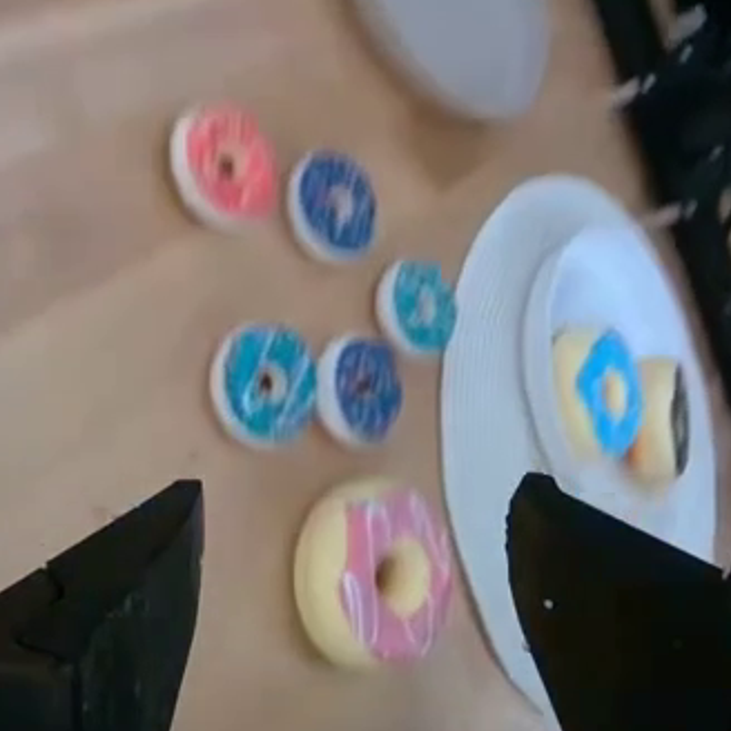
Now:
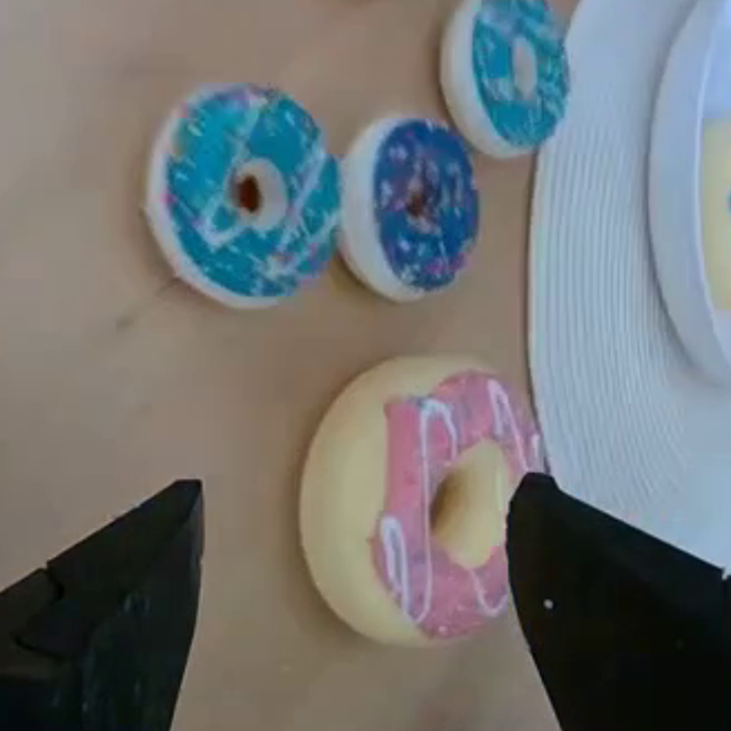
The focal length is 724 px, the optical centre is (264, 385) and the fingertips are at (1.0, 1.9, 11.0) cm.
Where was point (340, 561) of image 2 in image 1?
[318, 602]
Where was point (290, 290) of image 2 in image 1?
[289, 436]
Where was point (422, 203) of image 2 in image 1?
[366, 386]
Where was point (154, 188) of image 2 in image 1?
[216, 379]
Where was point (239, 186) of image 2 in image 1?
[261, 377]
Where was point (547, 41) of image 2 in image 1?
[440, 292]
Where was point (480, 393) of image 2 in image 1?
[405, 502]
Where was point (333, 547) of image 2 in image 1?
[313, 592]
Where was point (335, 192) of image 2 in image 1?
[314, 380]
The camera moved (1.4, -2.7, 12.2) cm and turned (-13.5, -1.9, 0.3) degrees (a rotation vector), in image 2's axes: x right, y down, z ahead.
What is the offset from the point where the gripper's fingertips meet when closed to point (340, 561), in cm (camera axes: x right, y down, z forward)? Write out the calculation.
In image 1: (318, 602)
Lens distortion: small
With the camera's turn undone = (318, 602) rotated by (13.5, 1.9, -0.3) degrees = (340, 425)
Shift in y = 425 - 561 = -136 px
Pixels from centre = 425 - 385 = 40 px
Depth = (focal length * move down - pixels from centre * move ahead) / shift = (724 * (-2.7) - 40 * 12.2) / (-136) = (-1954.8 - 488) / (-136) = -2442.8 / (-136) = 18.0 cm
Right of the camera = (x - centre x) * depth / focal length = (340 - 264) * 18.0 / 724 = 1.9 cm
Down from the camera = (y - centre y) * depth / focal length = (561 - 385) * 18.0 / 724 = 4.4 cm
Offset = (right, down, depth) - fingertips = (1.9, 4.4, 18.0) - (1.0, 1.9, 11.0) = (0.9, 2.5, 7.0) cm
Between the fingers? no
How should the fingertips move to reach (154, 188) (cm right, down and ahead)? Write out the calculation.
In image 1: (216, 379)
Lens distortion: small
With the camera's turn undone = (216, 379) rotated by (13.5, 1.9, -0.3) degrees = (239, 205)
Shift in x = 239 - 154 = 85 px
Pixels from centre = 239 - 264 = -25 px
Depth = (focal length * move right - pixels from centre * move ahead) / shift = (724 * 1.4 - (-25) * 12.2) / 85 = (1013.6 - (-305)) / 85 = 1318.6 / 85 = 15.5 cm
Right of the camera = (x - centre x) * depth / focal length = (154 - 264) * 15.5 / 724 = -2.4 cm
Down from the camera = (y - centre y) * depth / focal length = (188 - 385) * 15.5 / 724 = -4.2 cm
Offset = (right, down, depth) - fingertips = (-2.4, -4.2, 15.5) - (1.0, 1.9, 11.0) = (-3.4, -6.1, 4.5) cm
Between the fingers? no
